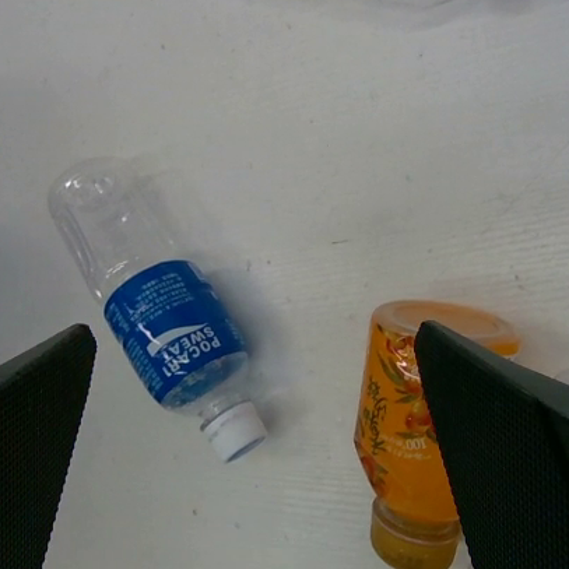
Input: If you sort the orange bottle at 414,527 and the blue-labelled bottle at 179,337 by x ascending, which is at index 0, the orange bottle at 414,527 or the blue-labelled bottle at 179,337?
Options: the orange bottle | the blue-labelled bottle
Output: the blue-labelled bottle
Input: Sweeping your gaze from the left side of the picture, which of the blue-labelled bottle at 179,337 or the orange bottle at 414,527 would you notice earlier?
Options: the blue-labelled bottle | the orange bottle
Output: the blue-labelled bottle
